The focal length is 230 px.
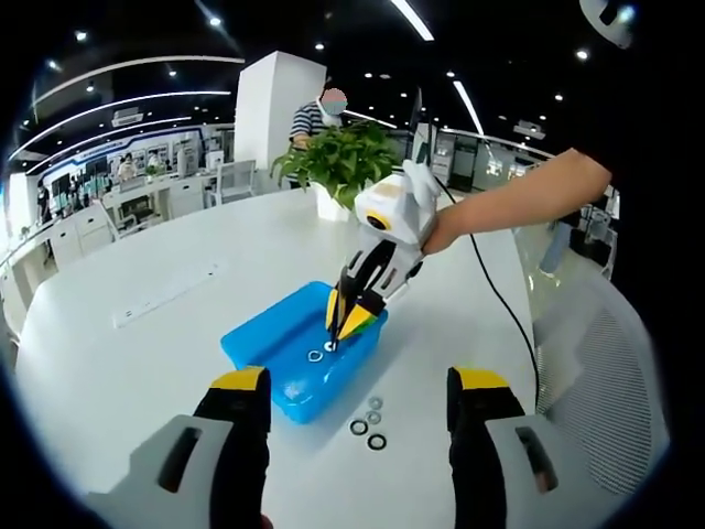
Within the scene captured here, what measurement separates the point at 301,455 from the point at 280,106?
11.418 feet

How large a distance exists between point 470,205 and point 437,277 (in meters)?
0.240

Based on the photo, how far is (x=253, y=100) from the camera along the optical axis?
248.8cm

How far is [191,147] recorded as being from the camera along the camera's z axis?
2.231 m

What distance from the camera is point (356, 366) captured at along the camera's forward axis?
253 mm

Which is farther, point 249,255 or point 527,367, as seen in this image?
point 249,255

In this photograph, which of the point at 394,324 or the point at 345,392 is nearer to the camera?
the point at 345,392

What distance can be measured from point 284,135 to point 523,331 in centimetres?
336.8

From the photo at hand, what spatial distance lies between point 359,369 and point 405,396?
0.065 metres

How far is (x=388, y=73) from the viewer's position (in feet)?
10.280

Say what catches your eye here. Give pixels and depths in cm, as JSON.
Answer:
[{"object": "container", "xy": [266, 347], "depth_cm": 26.4}, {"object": "loose washers", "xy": [371, 419], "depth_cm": 19.9}]

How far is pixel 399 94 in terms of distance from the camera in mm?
3939

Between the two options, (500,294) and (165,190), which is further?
(165,190)

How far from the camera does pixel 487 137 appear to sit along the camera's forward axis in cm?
461.7

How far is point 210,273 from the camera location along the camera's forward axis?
0.413m

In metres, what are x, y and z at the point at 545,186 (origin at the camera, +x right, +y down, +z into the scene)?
(0.231, -0.095, 0.202)

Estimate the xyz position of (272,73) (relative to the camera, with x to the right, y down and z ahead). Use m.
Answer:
(-1.131, -2.570, 2.177)

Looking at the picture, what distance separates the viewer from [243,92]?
2.514 m
